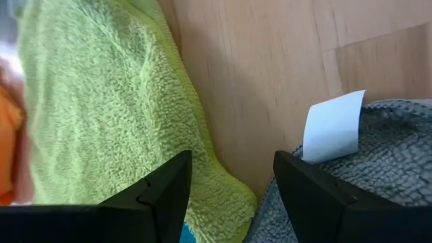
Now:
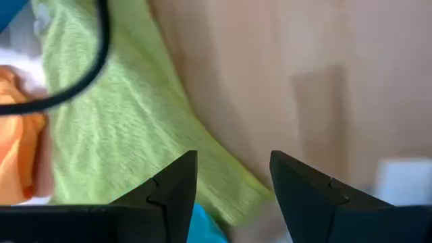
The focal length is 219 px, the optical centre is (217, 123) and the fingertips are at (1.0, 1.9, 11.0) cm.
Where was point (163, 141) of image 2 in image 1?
[153, 135]
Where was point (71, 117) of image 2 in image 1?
[49, 110]
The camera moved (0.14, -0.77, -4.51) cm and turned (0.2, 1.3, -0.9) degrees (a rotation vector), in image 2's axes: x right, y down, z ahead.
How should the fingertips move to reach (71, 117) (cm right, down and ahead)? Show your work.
In image 1: (49, 110)
Lens distortion: small
Without the rotation = (49, 110) rotated by (-0.2, -1.3, 0.9) degrees = (41, 108)
Parallax in x = 41 - 71 = -30 px
Pixels from centre = 41 - 217 = -176 px
Depth = (focal length * move right - pixels from centre * move ahead) / parallax = (219 * 0.14 - (-176) * (-4.51)) / (-30) = (30.66 - 793.76) / (-30) = -763.1 / (-30) = 25.4 cm
Right of the camera ~ -17.1 cm
Down from the camera ~ -0.7 cm
From the fingertips = (right, down, depth) - fingertips = (-17.1, -0.7, 25.4) - (1.0, 1.9, 11.0) = (-18.1, -2.6, 14.4) cm
Between the fingers? no
